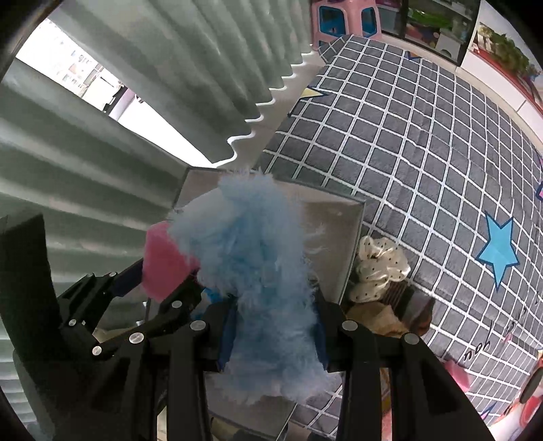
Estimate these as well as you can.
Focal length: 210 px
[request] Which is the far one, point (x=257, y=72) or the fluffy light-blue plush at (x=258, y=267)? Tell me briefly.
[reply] Point (x=257, y=72) is the farther one.
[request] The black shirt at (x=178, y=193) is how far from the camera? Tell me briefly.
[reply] This photo doesn't show any black shirt.
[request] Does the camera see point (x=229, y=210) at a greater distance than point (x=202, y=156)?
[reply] no
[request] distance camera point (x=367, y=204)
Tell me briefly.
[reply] I'd estimate 26.3 centimetres.
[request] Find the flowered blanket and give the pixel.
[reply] I can't see the flowered blanket here.
